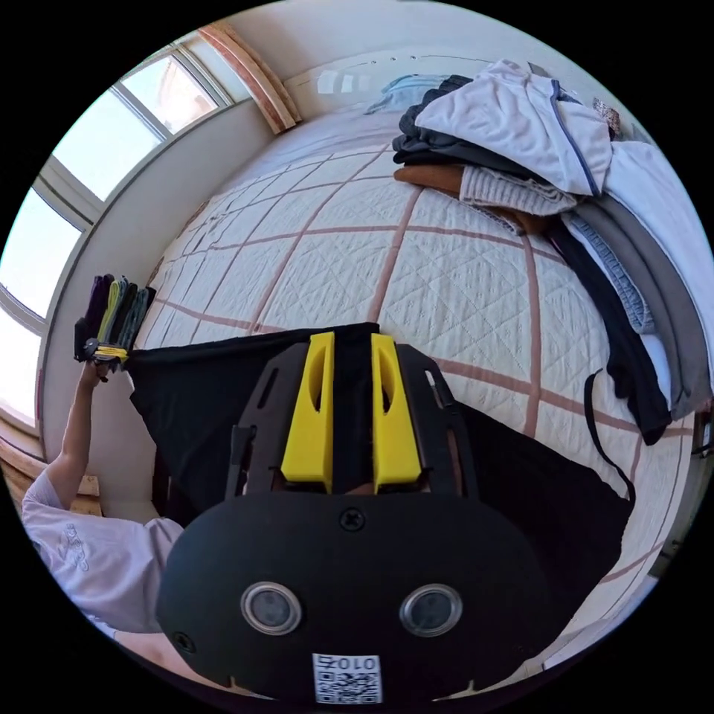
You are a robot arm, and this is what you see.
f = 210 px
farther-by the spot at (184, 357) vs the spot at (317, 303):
7 cm.
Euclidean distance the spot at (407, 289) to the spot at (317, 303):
14 cm.
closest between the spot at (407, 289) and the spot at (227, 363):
The spot at (407, 289).
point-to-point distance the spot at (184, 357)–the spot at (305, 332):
36 cm.
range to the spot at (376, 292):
30 cm.
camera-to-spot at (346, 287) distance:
32 cm.
